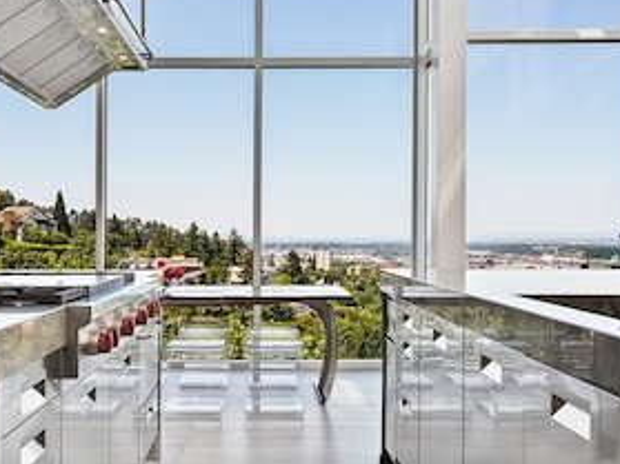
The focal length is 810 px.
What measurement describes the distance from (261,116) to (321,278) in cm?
134

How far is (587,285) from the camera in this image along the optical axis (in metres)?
2.54

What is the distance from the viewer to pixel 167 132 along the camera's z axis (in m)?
6.27

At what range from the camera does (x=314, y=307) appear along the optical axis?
16.3ft

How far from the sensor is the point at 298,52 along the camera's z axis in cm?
633

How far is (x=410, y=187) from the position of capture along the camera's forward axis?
635 centimetres

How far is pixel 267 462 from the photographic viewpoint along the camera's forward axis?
12.1ft

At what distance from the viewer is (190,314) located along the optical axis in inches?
237

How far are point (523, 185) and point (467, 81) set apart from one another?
86cm

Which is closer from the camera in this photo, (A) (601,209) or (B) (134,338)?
(B) (134,338)

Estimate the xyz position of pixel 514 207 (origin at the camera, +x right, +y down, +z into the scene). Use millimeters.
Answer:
(1484, -171, 5921)

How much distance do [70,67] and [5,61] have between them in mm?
418

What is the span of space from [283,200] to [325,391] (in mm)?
1759

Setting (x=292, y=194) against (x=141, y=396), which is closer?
(x=141, y=396)

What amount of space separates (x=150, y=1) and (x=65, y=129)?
3.95 ft

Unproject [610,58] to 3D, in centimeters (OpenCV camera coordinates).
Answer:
(215, -124, 590)

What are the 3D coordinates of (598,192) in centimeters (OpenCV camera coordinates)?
(209, -28, 592)

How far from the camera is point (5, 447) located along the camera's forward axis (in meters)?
1.42

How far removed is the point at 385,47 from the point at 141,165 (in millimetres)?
2115

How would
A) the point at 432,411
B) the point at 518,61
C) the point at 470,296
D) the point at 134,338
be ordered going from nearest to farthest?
the point at 470,296 < the point at 432,411 < the point at 134,338 < the point at 518,61

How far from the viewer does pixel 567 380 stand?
1.39m

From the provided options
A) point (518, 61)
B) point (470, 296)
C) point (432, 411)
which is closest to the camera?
point (470, 296)

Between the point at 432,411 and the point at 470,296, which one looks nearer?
the point at 470,296
